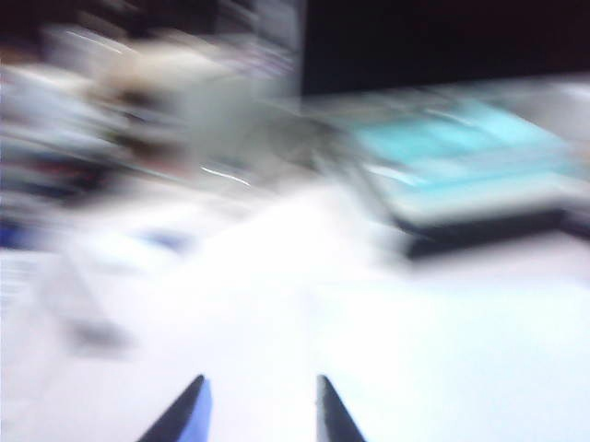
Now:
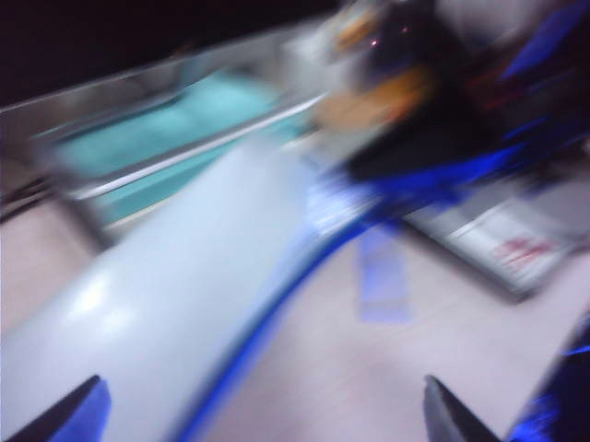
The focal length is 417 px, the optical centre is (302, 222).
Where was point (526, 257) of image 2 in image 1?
out of view
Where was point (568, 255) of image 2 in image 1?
out of view
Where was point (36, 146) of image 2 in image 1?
[339, 128]
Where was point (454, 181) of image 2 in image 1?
out of view
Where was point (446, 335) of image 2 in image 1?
out of view
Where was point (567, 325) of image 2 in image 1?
out of view
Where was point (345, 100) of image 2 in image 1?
out of view
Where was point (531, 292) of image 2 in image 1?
out of view
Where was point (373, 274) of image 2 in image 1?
out of view
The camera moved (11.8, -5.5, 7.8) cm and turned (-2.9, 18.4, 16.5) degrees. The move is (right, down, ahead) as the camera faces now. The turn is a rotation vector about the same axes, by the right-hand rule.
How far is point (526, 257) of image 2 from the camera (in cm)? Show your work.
In image 1: out of view, so can't triangulate
Estimated depth ≈ 44.7 cm
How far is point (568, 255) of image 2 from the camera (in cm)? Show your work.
In image 1: out of view, so can't triangulate
Estimated depth ≈ 47.1 cm
